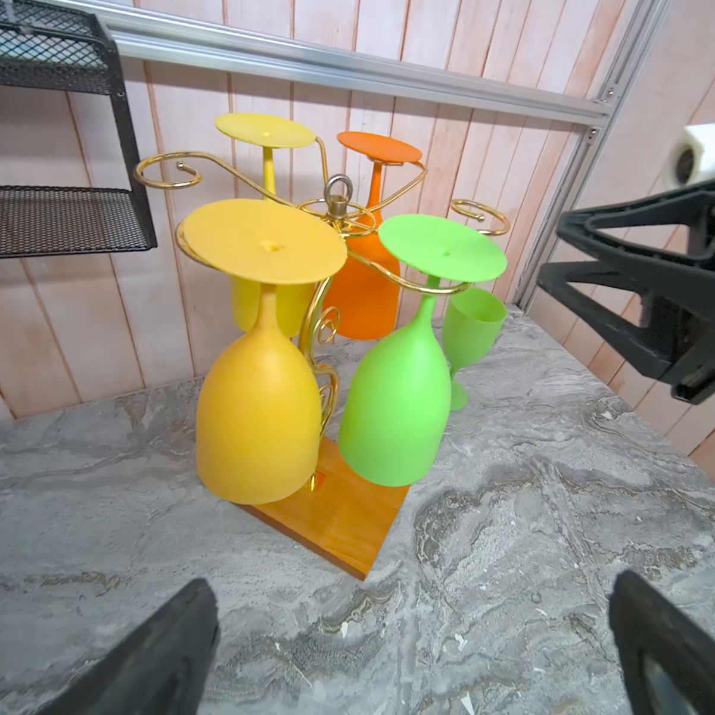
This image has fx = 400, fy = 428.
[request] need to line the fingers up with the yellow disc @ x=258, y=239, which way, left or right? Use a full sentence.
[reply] In this image, the yellow disc @ x=258, y=239 sits on the gripper's left.
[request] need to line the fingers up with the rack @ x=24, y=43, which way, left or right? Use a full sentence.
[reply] In this image, the rack @ x=24, y=43 sits on the gripper's left.
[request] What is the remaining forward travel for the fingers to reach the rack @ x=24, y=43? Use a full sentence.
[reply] Looking down the gripper's axis, the fingertips are behind the rack @ x=24, y=43 by 8.7 in.
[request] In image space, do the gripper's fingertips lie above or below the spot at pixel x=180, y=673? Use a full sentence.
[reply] The gripper's fingertips appear above the spot at pixel x=180, y=673 in the picture.
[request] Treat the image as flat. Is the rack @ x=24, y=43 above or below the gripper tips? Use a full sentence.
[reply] In the image, the rack @ x=24, y=43 is above the gripper tips.
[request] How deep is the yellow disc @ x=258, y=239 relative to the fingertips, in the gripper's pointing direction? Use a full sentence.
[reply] Ignoring sideways offset, the yellow disc @ x=258, y=239 is ahead of the fingertips along the approach axis by 5.4 in.
